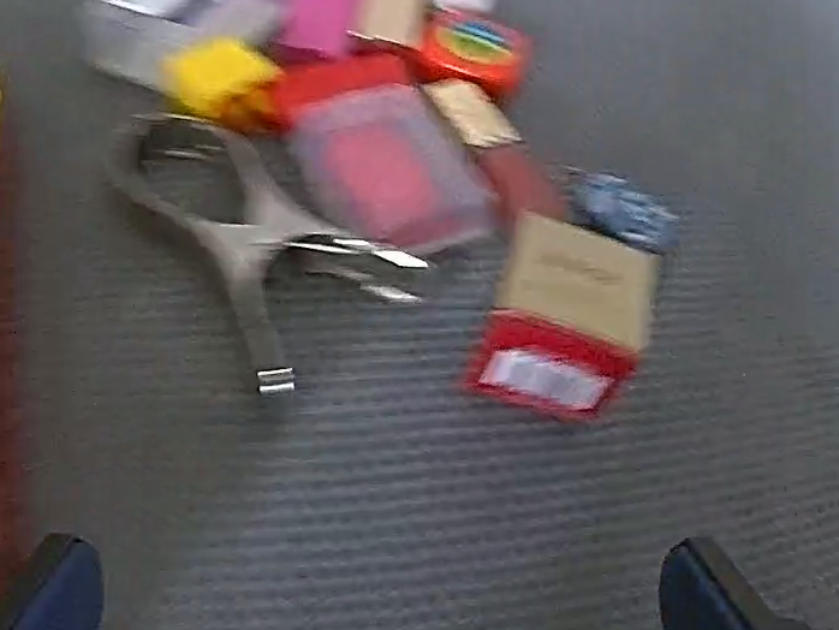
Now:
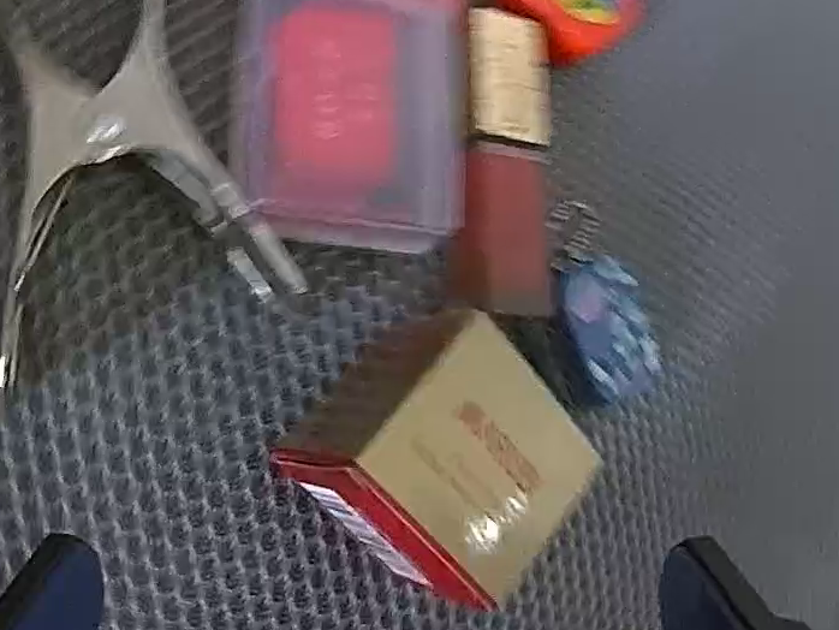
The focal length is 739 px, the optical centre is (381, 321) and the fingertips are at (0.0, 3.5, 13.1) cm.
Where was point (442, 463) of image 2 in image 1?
[553, 289]
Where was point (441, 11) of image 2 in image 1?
[411, 100]
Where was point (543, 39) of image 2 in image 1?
[479, 85]
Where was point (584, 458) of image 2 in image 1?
[643, 257]
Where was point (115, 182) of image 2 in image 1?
[285, 278]
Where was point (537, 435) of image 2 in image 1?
[602, 255]
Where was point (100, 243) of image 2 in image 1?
[296, 320]
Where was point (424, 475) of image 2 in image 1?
[547, 299]
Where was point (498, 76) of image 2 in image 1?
[465, 115]
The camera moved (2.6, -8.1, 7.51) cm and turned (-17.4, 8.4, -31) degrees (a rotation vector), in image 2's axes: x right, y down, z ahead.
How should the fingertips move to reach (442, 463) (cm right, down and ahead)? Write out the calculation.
Match in image 1: (553, 289)
Lens distortion: small
Corrected for the turn = (553, 289) rotated by (17.4, -8.4, 31) degrees = (503, 137)
Disparity in y = 137 − 463 = -326 px
Pixels from centre = 137 − 321 = -184 px
Depth = (focal length × move down − pixels from centre × move ahead) / disparity = (739 × (-8.1) − (-184) × 7.51) / (-326) = (-5985.9 − (-1381.84)) / (-326) = -4604.06 / (-326) = 14.1 cm
Right of the camera = (x − centre x) × depth / focal length = (442 − 381) × 14.1 / 739 = 1.2 cm
Down from the camera = (y − centre y) × depth / focal length = (463 − 321) × 14.1 / 739 = 2.7 cm
Offset = (right, down, depth) − fingertips = (1.2, 2.7, 14.1) − (0.0, 3.5, 13.1) = (1.2, -0.8, 1.0) cm
Between the fingers? maybe
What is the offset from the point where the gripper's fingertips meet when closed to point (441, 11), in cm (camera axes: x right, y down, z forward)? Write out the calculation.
Match in image 1: (411, 100)
Lens distortion: large, but it mostly cancels out here
Corrected for the turn = (411, 100) rotated by (17.4, -8.4, 31) degrees = (494, -137)
Disparity in y = -137 − 11 = -148 px
Pixels from centre = -137 − 321 = -458 px
Depth = (focal length × move down − pixels from centre × move ahead) / disparity = (739 × (-8.1) − (-458) × 7.51) / (-148) = (-5985.9 − (-3439.58)) / (-148) = -2546.32 / (-148) = 17.2 cm
Right of the camera ≈ 1.5 cm
Down from the camera ≈ -7.7 cm
Offset = (right, down, depth) − fingertips = (1.5, -7.7, 17.2) − (0.0, 3.5, 13.1) = (1.5, -11.2, 4.1) cm
Between the fingers? no
